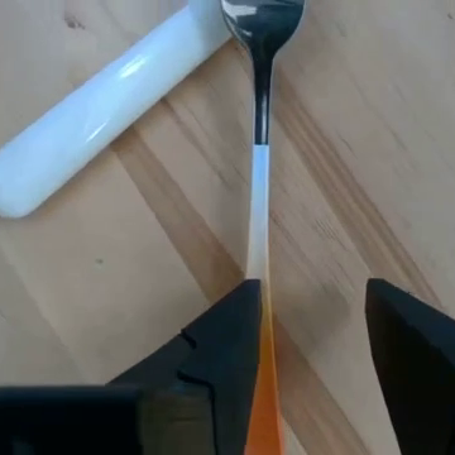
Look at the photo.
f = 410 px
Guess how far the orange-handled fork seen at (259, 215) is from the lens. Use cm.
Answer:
11.2 centimeters from the camera.
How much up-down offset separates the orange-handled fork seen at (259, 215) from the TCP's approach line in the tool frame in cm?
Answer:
The orange-handled fork seen at (259, 215) is 1.9 centimeters up.
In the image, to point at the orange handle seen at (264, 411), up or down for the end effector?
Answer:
Shift down.
